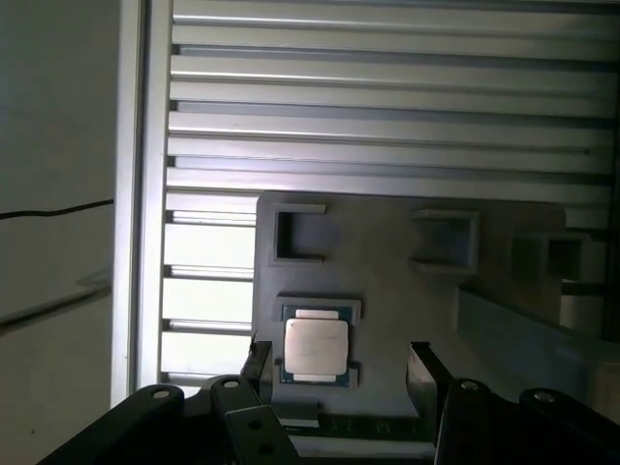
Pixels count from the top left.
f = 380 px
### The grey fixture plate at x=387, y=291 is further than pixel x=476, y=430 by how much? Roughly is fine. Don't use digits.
Nineteen centimetres.

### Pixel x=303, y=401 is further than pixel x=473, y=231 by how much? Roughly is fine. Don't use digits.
Four centimetres.

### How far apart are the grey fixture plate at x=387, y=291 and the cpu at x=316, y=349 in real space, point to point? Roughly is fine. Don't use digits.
Six centimetres.

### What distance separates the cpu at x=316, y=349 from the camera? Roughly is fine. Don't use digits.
Twenty-six centimetres.

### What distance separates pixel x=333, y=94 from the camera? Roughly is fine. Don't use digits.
Twenty-seven centimetres.

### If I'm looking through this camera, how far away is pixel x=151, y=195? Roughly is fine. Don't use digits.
Twenty-seven centimetres.

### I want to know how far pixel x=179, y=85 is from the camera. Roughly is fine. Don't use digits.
Twenty-seven centimetres.

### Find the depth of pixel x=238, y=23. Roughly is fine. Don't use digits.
Twenty-seven centimetres.

